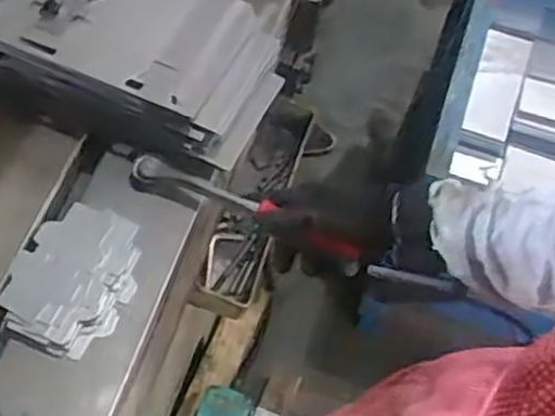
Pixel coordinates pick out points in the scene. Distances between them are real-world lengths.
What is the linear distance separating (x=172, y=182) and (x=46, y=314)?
16.1 centimetres

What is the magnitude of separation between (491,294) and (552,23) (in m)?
1.298

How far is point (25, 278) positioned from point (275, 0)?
1.369ft

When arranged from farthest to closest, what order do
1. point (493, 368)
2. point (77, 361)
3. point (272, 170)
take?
1. point (272, 170)
2. point (77, 361)
3. point (493, 368)

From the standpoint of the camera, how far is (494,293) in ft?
1.792

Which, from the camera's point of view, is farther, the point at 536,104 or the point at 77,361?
the point at 536,104

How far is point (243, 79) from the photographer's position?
68.2cm

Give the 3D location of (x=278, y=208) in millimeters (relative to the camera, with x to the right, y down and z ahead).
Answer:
(0, 0, 609)

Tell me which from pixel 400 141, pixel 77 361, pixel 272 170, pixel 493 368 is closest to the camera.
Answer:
pixel 493 368

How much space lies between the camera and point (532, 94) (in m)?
1.590

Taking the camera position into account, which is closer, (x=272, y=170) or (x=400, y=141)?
(x=272, y=170)

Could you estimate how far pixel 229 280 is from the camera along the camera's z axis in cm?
93.2

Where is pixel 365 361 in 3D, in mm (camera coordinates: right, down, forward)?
(196, 342, 1653)

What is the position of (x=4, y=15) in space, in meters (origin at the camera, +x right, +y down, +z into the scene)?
(-0.239, -0.169, 0.641)

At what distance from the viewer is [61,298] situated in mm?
594

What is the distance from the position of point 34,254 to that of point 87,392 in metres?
0.122

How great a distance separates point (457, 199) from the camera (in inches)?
21.60

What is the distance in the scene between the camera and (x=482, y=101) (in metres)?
1.563

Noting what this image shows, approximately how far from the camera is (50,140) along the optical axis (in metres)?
0.692

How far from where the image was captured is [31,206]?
0.659 metres

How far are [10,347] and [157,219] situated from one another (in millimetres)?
163

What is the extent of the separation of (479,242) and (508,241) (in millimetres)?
21
